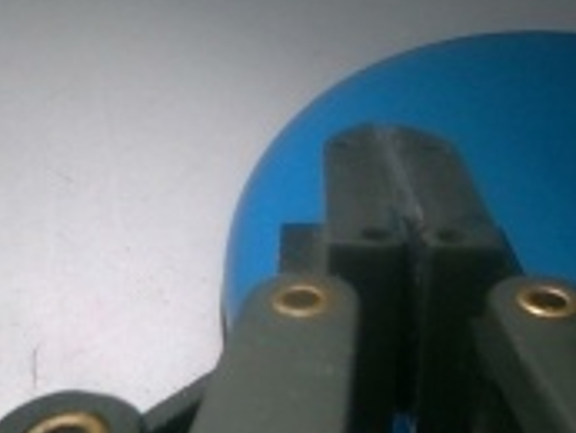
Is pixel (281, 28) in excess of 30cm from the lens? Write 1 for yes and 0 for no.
0
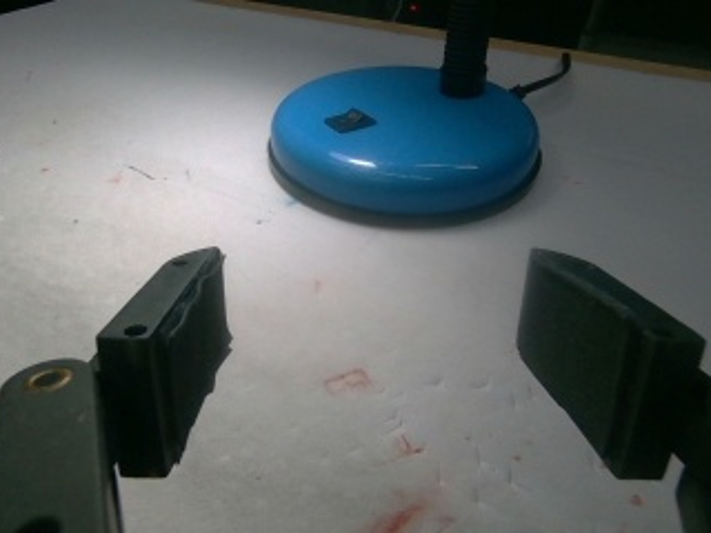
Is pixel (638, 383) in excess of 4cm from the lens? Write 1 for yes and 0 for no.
1
